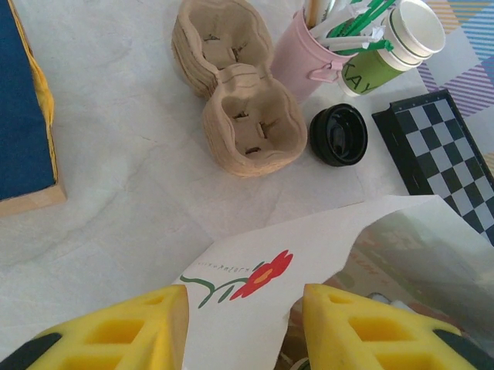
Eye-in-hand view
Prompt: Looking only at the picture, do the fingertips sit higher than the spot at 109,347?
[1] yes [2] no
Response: 1

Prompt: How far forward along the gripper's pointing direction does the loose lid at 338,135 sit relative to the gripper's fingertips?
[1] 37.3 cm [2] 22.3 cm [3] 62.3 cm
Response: 1

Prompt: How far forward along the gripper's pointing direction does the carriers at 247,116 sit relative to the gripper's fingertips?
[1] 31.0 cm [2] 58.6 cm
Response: 1

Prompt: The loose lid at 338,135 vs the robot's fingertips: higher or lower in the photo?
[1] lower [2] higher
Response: 2

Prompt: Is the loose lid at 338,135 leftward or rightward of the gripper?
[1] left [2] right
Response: 2

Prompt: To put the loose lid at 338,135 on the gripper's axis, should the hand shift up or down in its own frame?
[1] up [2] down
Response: 2

